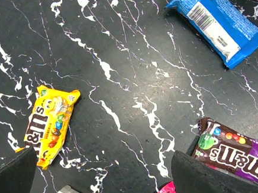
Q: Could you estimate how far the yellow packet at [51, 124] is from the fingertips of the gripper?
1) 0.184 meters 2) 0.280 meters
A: 1) 0.184 meters
